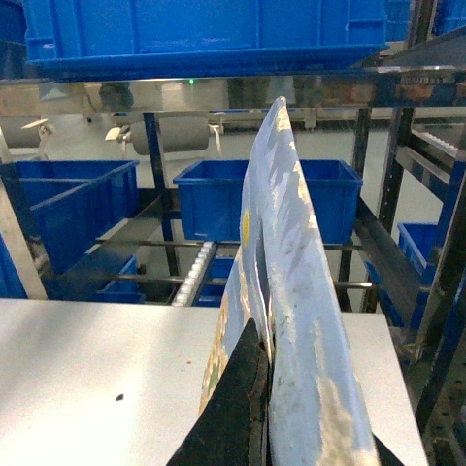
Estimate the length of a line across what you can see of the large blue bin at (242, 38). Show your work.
True size: about 39.9 cm
Endpoints: (26, 38), (383, 38)
Apparent size = 383 - 26 = 357 px
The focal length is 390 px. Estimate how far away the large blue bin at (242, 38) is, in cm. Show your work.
Depth = focal length * true size / apparent size = 390 * 39.9 / 357 = 43.6 cm
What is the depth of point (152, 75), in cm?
48.1
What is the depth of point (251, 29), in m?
0.415
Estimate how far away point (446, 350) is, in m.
0.683
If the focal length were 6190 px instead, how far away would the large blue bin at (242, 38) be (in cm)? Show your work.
Depth = focal length * true size / apparent size = 6190 * 39.9 / 357 = 691.8 cm
